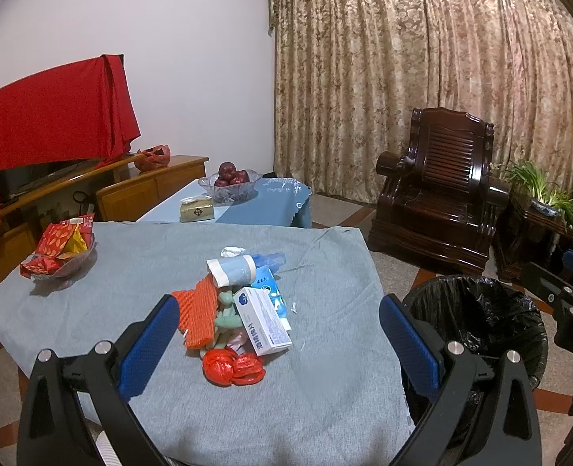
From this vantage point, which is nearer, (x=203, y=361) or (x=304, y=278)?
(x=203, y=361)

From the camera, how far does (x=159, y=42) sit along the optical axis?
50.65 inches

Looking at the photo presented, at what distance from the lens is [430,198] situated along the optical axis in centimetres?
145.9

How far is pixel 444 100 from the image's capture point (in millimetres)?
1439

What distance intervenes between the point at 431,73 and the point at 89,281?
2.415m

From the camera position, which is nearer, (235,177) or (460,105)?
(235,177)

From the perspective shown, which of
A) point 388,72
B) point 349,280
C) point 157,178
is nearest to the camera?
point 349,280

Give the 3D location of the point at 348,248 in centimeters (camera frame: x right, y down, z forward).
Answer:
(15.7, 3.8, 60.6)

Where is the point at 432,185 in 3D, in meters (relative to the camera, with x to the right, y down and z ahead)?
(1.124, -0.360, 1.604)

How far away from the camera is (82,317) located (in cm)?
37.2

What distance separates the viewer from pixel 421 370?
67mm

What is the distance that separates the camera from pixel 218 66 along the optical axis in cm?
181.7

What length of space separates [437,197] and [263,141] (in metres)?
1.888

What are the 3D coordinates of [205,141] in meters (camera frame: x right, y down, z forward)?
(-0.726, -0.822, 2.013)

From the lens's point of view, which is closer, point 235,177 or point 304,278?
point 304,278

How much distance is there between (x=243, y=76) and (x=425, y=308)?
8.222ft

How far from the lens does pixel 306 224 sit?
1356 mm

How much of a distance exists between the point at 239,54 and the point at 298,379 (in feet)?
8.610

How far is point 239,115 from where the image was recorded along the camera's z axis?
221.8 centimetres

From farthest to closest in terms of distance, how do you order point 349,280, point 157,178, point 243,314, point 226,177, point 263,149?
point 263,149 → point 157,178 → point 226,177 → point 349,280 → point 243,314

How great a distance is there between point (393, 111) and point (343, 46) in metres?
0.840

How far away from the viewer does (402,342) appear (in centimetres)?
8.4

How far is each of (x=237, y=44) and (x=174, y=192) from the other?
5.503ft
